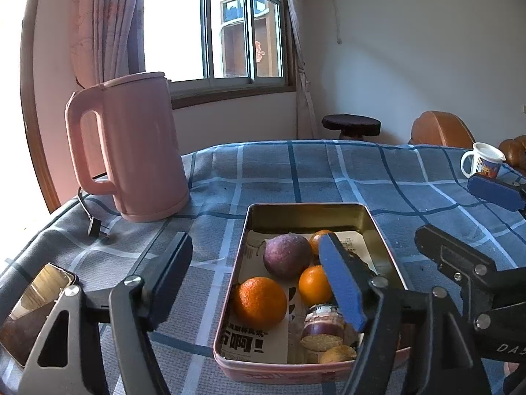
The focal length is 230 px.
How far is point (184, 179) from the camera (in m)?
0.378
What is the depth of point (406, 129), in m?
2.067
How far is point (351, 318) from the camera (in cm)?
6.7
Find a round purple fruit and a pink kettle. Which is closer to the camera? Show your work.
Round purple fruit: pixel (287, 256), depth ≈ 19.7 cm
Pink kettle: pixel (135, 147), depth ≈ 29.3 cm
Compare the depths: 19.7 < 29.3
Answer: round purple fruit
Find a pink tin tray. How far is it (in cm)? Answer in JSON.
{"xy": [307, 208], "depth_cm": 27.4}
